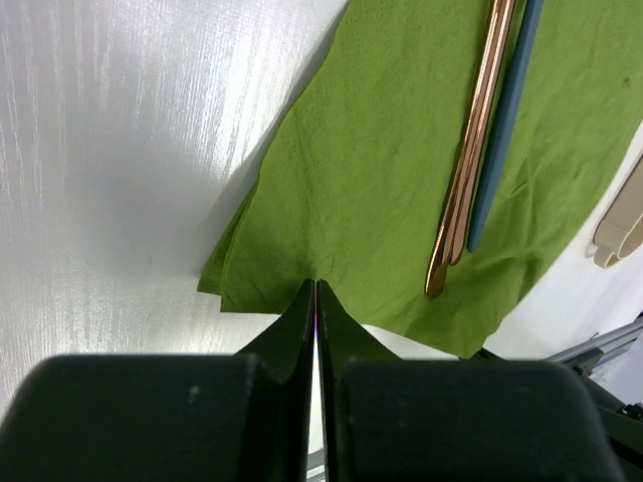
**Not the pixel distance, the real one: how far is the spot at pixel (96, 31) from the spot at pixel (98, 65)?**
approx. 7 mm

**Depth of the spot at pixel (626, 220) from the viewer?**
approx. 283 mm

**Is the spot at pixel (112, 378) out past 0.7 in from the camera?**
yes

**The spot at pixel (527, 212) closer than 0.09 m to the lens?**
no

